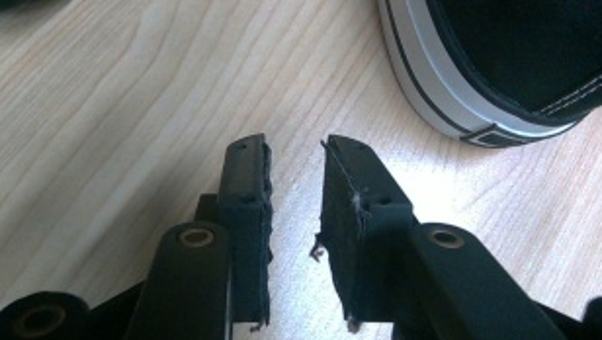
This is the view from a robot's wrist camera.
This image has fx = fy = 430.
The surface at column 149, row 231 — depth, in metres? about 0.132 m
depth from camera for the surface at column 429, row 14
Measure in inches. about 5.1 in
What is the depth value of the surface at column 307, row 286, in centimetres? about 14.1 cm
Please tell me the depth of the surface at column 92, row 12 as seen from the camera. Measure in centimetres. about 13.8 cm
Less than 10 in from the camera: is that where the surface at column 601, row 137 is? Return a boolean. true
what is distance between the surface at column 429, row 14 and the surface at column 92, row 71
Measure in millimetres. about 109 mm
